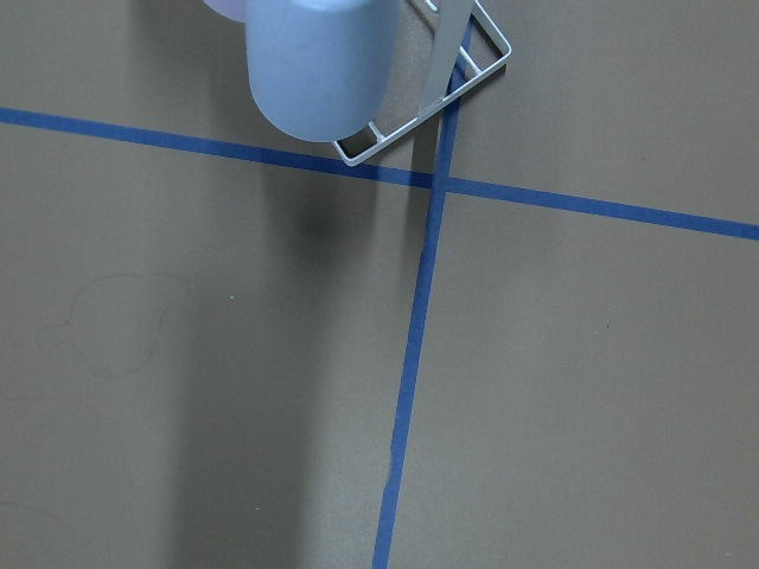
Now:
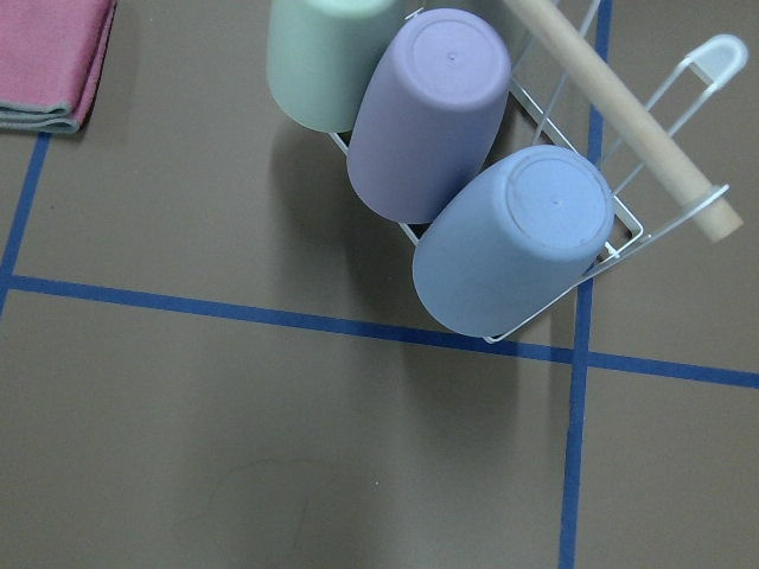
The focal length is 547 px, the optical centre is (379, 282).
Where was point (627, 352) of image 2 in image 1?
[487, 178]
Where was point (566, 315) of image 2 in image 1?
[429, 138]
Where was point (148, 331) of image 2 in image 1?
[5, 147]
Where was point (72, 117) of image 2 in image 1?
out of view
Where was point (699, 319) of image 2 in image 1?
[563, 147]
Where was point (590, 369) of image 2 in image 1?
[448, 194]
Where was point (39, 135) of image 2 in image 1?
out of view
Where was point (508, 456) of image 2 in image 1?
[361, 276]
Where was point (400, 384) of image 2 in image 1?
[258, 204]
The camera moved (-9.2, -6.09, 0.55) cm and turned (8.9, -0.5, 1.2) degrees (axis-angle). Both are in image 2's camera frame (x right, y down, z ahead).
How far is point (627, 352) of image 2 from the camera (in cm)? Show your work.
In image 1: (487, 178)
Lens distortion: small
With the camera's turn undone = (487, 178) rotated by (-8.9, 0.5, -1.2) degrees = (489, 262)
Parallax in x = 489 − 627 = -138 px
Pixels from centre = 489 − 379 = 110 px
Depth = (focal length × move right − pixels from centre × move ahead) ÷ parallax = (547 × (-9.2) − 110 × 0.55) ÷ (-138) = (-5032.4 − 60.5) ÷ (-138) = -5092.9 ÷ (-138) = 36.9 cm
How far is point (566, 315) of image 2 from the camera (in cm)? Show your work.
In image 1: (429, 138)
Lens distortion: small
With the camera's turn undone = (429, 138) rotated by (-8.9, 0.5, -1.2) degrees = (430, 225)
Parallax in x = 430 − 566 = -136 px
Pixels from centre = 430 − 379 = 51 px
Depth = (focal length × move right − pixels from centre × move ahead) ÷ parallax = (547 × (-9.2) − 51 × 0.55) ÷ (-136) = (-5032.4 − 28.05) ÷ (-136) = -5060.45 ÷ (-136) = 37.2 cm
